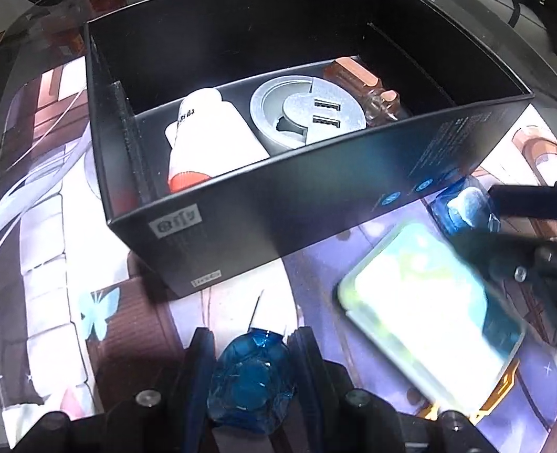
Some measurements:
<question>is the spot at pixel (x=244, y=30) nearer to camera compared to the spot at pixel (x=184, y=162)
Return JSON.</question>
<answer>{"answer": false}</answer>
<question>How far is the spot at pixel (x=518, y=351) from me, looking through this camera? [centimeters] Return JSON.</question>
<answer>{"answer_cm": 12.7}</answer>
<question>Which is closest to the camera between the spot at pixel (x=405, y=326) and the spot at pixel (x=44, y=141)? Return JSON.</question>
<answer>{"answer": "spot at pixel (x=405, y=326)"}</answer>
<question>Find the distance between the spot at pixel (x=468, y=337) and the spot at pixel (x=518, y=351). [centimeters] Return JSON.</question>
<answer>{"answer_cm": 6.1}</answer>
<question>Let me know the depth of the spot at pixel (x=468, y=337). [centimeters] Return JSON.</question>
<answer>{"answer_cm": 10.7}</answer>
